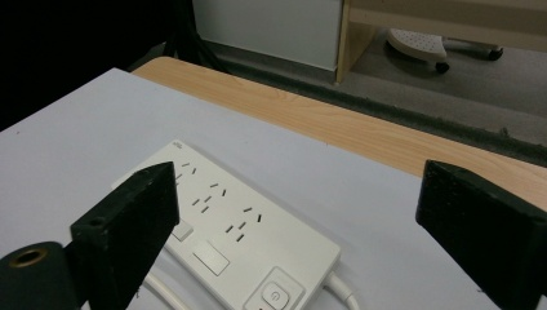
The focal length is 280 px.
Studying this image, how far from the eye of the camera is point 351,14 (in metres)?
1.24

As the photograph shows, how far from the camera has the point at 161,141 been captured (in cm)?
35.2

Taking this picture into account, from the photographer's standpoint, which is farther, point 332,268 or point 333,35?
point 333,35

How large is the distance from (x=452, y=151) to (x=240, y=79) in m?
0.33

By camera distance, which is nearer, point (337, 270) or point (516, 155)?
point (337, 270)

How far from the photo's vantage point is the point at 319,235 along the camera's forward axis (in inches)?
8.89

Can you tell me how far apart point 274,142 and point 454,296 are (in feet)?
0.73

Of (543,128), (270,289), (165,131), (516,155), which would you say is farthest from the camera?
(543,128)

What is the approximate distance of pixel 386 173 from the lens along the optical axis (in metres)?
0.29

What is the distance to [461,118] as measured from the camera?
125.1 centimetres

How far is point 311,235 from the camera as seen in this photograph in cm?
22.6

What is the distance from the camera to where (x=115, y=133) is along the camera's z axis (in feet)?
1.21

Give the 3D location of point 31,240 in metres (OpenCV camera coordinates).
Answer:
(-0.232, 0.083, 0.267)

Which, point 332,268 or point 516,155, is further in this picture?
point 516,155

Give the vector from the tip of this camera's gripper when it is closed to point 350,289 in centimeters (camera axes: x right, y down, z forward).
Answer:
(4.9, 9.5, 9.7)

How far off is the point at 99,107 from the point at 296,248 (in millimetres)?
362

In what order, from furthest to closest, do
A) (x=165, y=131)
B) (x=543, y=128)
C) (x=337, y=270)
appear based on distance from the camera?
(x=543, y=128)
(x=165, y=131)
(x=337, y=270)

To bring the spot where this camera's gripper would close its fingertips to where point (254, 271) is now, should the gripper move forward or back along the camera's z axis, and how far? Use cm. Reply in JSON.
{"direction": "forward", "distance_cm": 9.6}

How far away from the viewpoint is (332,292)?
21.8 centimetres

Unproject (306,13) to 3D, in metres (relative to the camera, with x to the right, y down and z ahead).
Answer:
(0.157, -0.662, 1.311)

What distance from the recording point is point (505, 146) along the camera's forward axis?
1.12 m

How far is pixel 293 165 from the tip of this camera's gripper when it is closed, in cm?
19.9

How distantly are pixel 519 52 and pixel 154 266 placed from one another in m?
2.14

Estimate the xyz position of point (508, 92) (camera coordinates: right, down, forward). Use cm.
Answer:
(114.6, -30.3, 135.2)

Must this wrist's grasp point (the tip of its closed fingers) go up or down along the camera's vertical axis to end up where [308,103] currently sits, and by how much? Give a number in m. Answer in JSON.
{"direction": "up", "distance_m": 0.082}

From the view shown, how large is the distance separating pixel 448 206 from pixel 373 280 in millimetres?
165

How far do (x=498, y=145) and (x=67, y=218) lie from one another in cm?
141.3
